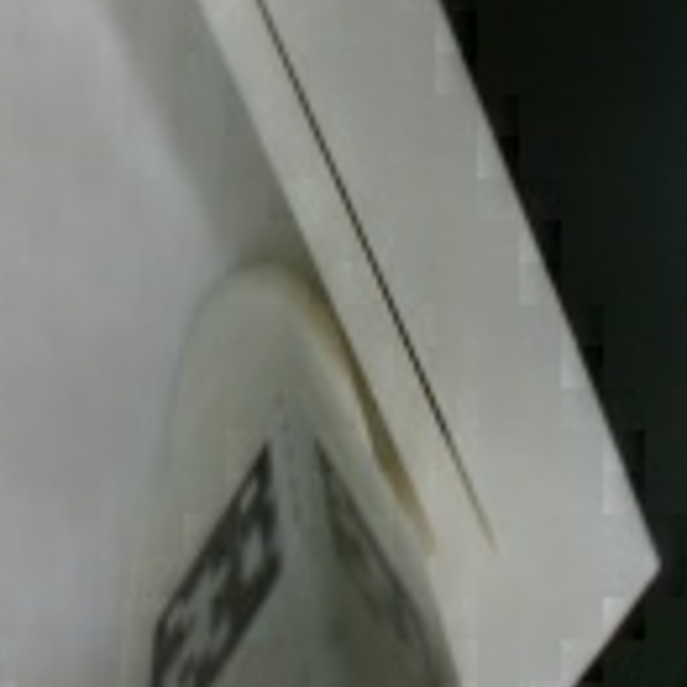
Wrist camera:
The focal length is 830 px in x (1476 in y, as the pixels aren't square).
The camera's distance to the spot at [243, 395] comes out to 5 in.
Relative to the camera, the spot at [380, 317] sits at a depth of 5 in.
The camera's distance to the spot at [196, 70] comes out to 6 in.
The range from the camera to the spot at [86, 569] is 6 in.
